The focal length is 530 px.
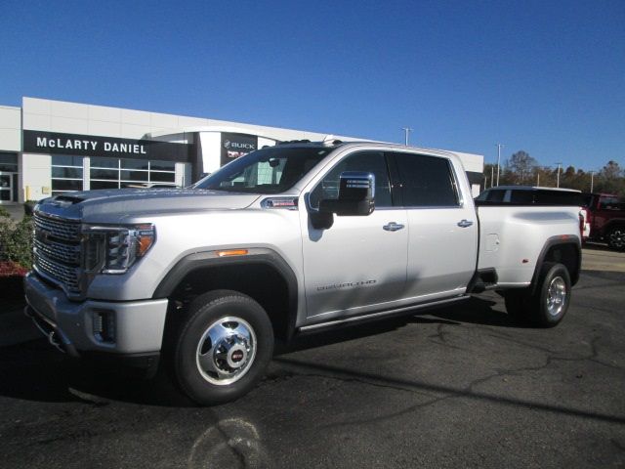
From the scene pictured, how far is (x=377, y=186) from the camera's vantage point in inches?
195

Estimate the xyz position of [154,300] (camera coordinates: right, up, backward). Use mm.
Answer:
(-1017, -425, -3402)

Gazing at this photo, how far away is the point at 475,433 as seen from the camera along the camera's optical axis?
11.8 ft

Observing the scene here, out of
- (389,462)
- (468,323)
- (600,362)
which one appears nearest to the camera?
(389,462)

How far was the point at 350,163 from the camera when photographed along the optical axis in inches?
188

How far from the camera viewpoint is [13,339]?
17.5 feet

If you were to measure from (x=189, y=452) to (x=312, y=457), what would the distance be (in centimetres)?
75

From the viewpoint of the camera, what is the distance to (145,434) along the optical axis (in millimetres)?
3428

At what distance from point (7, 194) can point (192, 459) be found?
3390 centimetres

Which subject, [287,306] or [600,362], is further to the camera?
[600,362]

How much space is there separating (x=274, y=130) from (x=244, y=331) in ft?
126

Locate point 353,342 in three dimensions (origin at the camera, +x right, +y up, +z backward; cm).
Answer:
(43, -114, -556)

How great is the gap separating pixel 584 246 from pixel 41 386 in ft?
64.7

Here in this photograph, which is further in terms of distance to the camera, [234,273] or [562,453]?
[234,273]

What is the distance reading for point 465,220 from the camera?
5551 mm

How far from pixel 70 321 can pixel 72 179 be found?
31.3m

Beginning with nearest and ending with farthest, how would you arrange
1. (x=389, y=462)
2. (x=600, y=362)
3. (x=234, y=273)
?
(x=389, y=462) < (x=234, y=273) < (x=600, y=362)

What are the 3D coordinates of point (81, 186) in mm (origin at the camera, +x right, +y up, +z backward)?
(-13935, 2917, -31844)

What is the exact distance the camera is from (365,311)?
4.79 m

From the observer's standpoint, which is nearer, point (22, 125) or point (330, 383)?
point (330, 383)

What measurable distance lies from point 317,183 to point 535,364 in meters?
2.79

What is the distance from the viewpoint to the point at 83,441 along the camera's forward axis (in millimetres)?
3314

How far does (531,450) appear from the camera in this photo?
339 centimetres
